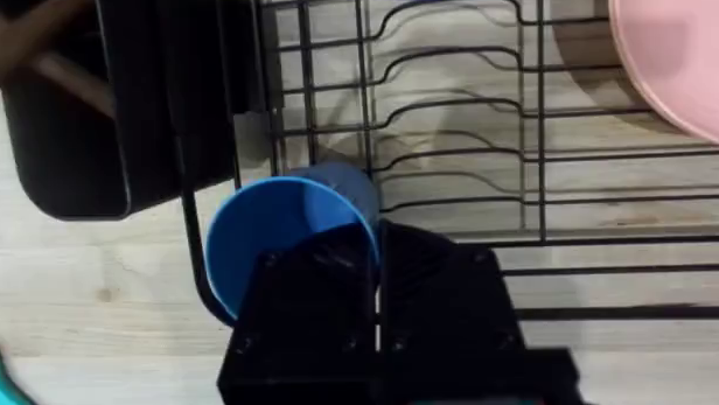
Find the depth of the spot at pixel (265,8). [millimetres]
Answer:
284 millimetres.
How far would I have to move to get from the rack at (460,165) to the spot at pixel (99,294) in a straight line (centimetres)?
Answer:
29.3 centimetres.
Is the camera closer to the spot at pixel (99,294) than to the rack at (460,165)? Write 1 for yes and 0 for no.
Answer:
0
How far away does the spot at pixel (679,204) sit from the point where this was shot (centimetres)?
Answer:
27.6 centimetres.
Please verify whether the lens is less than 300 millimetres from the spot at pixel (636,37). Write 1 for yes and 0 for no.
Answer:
1
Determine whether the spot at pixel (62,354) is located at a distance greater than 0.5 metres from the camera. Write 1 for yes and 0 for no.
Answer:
0
